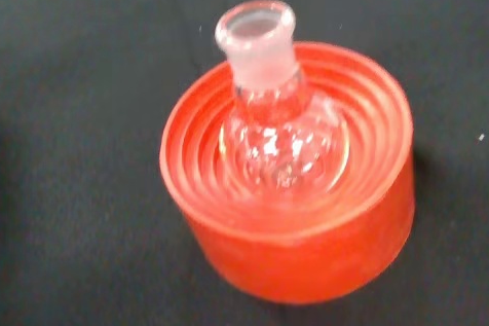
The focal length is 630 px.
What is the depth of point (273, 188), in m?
0.229
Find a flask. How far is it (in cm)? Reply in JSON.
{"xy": [278, 123], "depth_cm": 22.8}
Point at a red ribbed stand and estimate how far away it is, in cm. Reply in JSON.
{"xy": [293, 224], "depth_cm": 21.5}
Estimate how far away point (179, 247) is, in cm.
27.2
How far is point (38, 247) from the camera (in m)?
0.289
